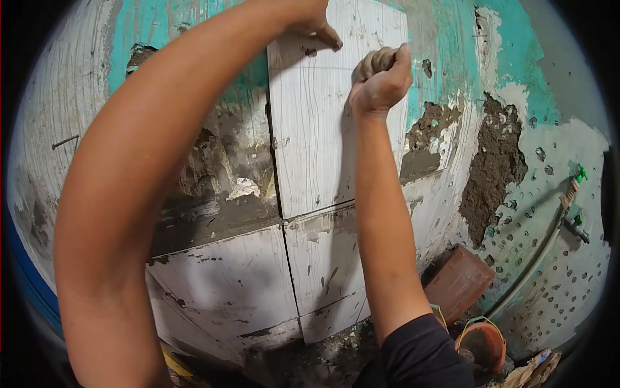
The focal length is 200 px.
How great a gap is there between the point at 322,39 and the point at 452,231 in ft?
3.057

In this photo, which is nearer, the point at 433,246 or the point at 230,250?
the point at 230,250

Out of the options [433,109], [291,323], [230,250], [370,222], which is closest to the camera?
[370,222]

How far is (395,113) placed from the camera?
304 mm

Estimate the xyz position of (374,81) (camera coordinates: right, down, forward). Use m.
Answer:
(0.070, -0.128, 0.187)

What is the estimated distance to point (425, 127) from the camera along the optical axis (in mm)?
389

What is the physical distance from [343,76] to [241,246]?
0.294 metres

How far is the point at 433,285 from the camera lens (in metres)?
0.773

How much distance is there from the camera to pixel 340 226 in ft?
1.219

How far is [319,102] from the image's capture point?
0.242 meters

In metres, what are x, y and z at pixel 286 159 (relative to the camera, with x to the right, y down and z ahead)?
(-0.032, -0.049, 0.260)

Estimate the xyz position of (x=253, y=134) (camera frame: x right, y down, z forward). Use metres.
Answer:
(-0.074, -0.080, 0.242)

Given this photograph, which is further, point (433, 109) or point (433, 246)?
point (433, 246)

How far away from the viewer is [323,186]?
0.310 metres

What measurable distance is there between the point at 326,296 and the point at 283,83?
494mm

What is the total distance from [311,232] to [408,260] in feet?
0.558

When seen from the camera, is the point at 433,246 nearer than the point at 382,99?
No

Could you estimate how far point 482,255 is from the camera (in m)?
0.600

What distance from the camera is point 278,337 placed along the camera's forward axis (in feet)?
1.883

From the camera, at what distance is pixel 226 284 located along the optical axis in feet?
1.043

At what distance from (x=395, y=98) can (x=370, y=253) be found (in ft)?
0.681

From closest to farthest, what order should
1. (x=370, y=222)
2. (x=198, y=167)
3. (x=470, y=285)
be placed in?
(x=198, y=167)
(x=370, y=222)
(x=470, y=285)

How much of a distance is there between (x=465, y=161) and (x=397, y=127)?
0.508 metres
